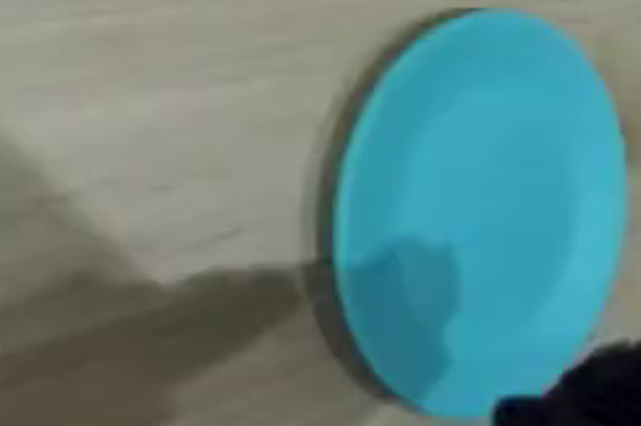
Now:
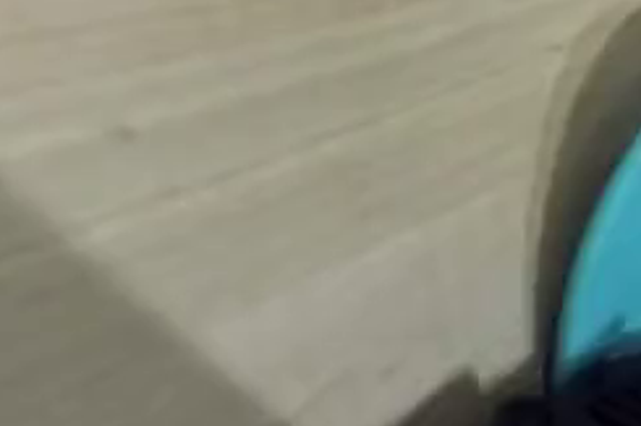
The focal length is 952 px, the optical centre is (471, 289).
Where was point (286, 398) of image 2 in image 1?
[62, 181]
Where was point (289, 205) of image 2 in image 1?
[63, 52]
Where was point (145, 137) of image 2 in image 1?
out of view
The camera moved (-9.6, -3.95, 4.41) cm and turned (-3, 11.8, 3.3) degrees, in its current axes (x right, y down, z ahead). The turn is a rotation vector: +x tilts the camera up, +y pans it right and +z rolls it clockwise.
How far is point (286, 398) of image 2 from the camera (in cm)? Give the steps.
Match in image 1: (62, 181)
Lens distortion: small
With the camera's turn undone = (62, 181) rotated by (3, -11.8, -3.3) degrees = (-209, 147)
Disparity in x = -209 - 286 = -495 px
Pixels from centre = -209 - 471 = -680 px
Depth = (focal length × move right - pixels from centre × move ahead) / disparity = (952 × (-9.6) - (-680) × 4.41) / (-495) = (-9139.2 - (-2998.8)) / (-495) = -6140.4 / (-495) = 12.4 cm
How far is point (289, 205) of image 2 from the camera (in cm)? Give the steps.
Match in image 1: (63, 52)
Lens distortion: small
With the camera's turn undone = (63, 52) rotated by (3, -11.8, -3.3) degrees = (-222, -2)
Disparity in x = -222 - 289 = -511 px
Pixels from centre = -222 - 471 = -693 px
Depth = (focal length × move right - pixels from centre × move ahead) / disparity = (952 × (-9.6) - (-693) × 4.41) / (-511) = (-9139.2 - (-3056.13)) / (-511) = -6083.07 / (-511) = 11.9 cm
